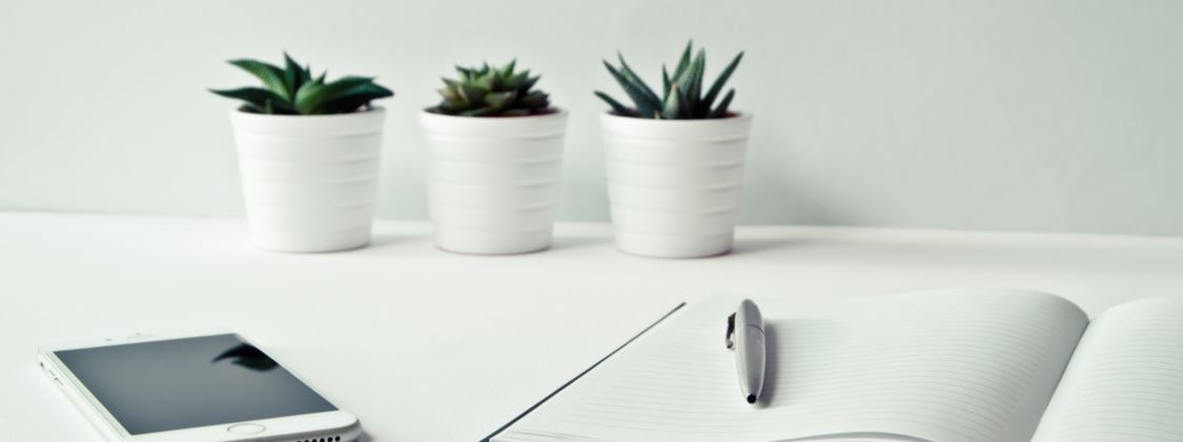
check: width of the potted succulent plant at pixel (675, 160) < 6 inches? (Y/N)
Y.
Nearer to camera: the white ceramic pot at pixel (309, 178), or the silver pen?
The silver pen.
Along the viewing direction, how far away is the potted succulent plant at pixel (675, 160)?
37.2 inches.
